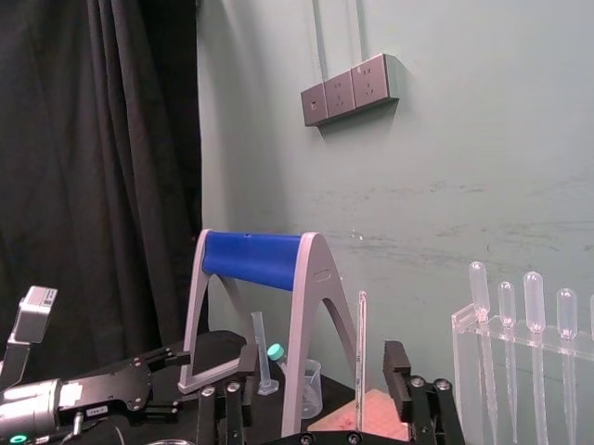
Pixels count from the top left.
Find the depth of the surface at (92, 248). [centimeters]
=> 114 centimeters
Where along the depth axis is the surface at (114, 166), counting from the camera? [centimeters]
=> 106 centimeters
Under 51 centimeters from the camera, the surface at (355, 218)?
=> No
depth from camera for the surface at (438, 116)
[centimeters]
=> 69 centimeters
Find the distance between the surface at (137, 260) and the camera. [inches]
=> 42 inches
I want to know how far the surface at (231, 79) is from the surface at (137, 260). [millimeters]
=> 669 millimeters
